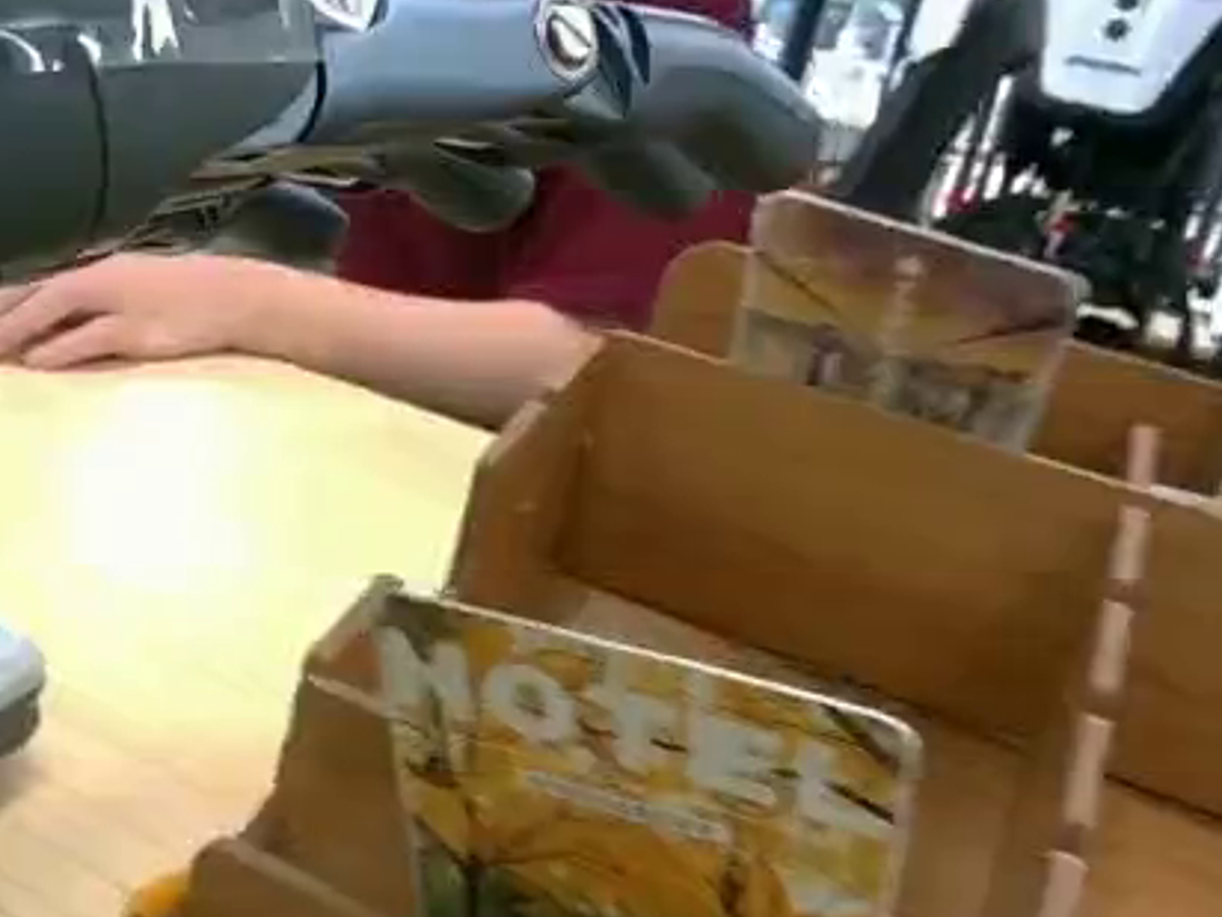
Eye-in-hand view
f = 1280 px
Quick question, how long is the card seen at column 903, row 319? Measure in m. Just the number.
0.053

